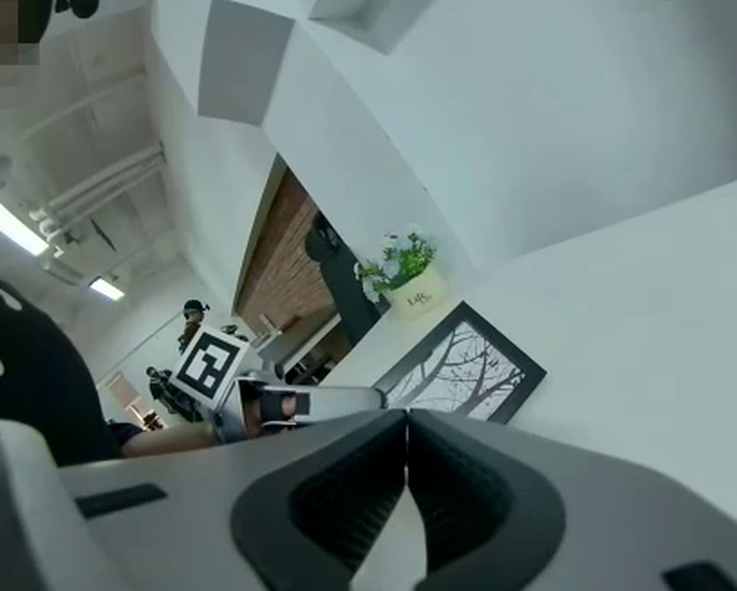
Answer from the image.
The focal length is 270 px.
distance from camera to point [566, 429]? Answer in metres. Just the number.
0.170
distance from point [407, 264] to the pot at [414, 300]? Answer in metres. Just the number.
0.081
